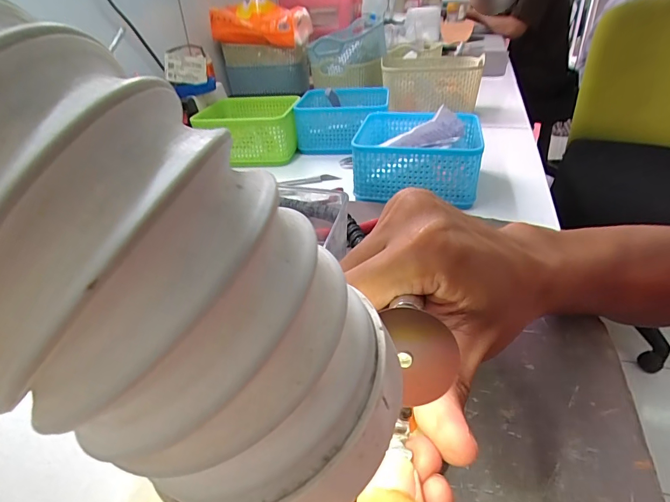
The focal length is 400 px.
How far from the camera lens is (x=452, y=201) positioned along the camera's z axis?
1.337ft

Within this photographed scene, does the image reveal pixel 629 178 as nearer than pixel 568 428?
No

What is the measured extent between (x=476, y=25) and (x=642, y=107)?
0.609m

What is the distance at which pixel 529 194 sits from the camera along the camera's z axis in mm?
422

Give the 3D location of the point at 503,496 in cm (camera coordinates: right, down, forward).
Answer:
(7.4, 10.8, 17.8)

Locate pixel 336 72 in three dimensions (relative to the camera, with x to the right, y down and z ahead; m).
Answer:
(0.003, -0.311, 0.704)

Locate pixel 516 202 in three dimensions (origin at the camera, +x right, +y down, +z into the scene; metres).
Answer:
(0.187, -0.050, 0.414)

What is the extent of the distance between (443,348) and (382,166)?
1.003ft

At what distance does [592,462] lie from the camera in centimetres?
18.8

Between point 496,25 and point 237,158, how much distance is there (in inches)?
53.35

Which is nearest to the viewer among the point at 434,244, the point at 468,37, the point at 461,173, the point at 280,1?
the point at 434,244

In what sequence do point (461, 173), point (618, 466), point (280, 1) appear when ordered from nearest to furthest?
point (618, 466)
point (461, 173)
point (280, 1)

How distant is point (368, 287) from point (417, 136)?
32.6 cm

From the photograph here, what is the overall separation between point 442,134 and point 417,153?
86 millimetres

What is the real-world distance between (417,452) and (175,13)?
30.78 inches

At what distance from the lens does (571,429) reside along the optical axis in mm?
202

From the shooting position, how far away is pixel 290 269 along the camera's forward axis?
0.068m

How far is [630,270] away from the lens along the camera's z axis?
24.9 cm

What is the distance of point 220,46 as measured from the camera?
0.743 m

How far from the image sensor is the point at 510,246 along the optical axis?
0.196m

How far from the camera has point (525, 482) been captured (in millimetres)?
182

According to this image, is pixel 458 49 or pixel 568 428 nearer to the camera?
pixel 568 428

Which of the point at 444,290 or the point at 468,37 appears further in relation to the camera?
the point at 468,37
